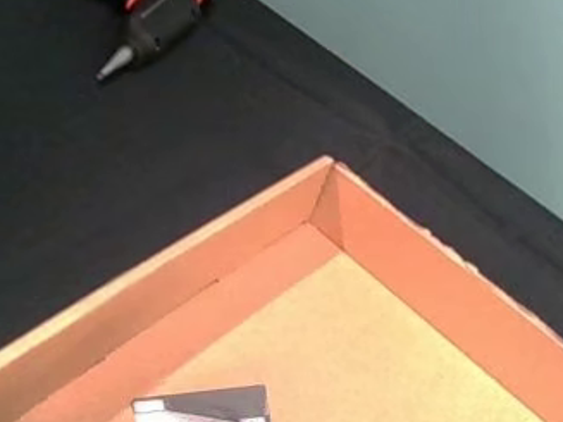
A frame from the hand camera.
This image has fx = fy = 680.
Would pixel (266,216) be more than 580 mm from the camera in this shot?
No

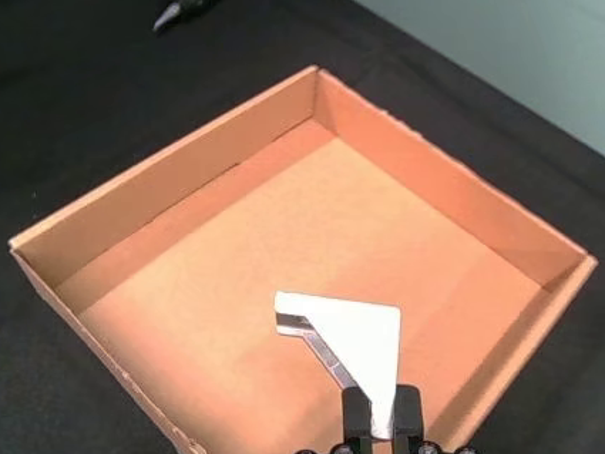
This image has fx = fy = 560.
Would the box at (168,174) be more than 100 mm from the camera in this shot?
Yes

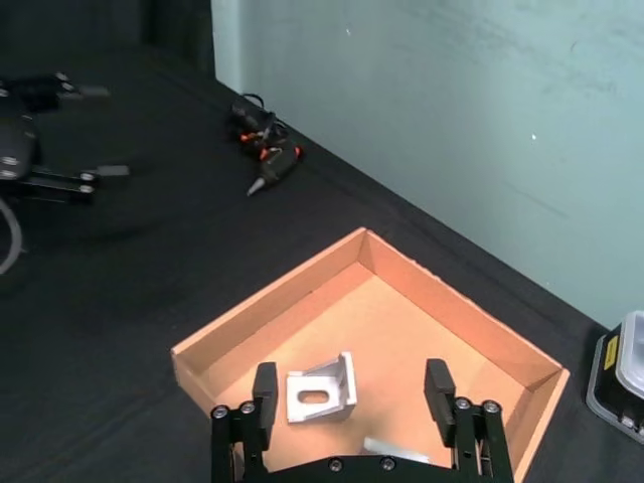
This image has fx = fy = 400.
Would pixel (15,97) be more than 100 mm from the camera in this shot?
Yes

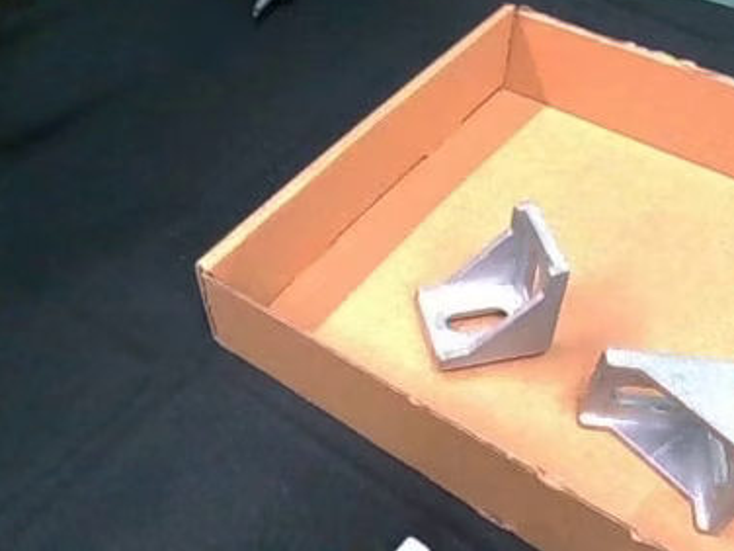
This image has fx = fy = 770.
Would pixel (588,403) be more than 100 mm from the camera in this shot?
Yes

